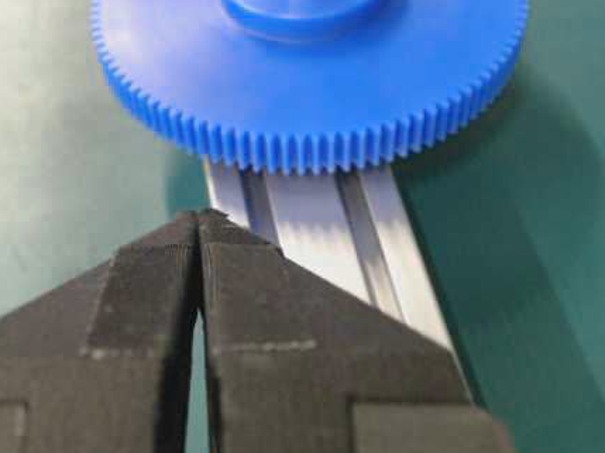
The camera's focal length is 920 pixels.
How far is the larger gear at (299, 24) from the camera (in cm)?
31.3
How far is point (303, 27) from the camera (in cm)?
30.2
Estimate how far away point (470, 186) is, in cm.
32.9
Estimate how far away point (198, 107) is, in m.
0.29
